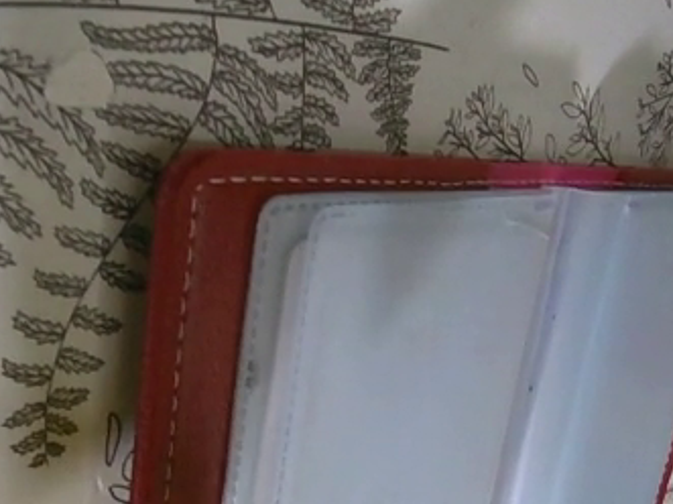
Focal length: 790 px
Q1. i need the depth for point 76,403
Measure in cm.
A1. approximately 8.8 cm

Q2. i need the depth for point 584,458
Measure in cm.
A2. approximately 16.3 cm

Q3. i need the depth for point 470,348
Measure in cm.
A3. approximately 12.5 cm

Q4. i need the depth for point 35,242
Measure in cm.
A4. approximately 8.0 cm

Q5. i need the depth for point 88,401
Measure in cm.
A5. approximately 8.9 cm

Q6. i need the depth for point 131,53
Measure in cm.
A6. approximately 8.4 cm

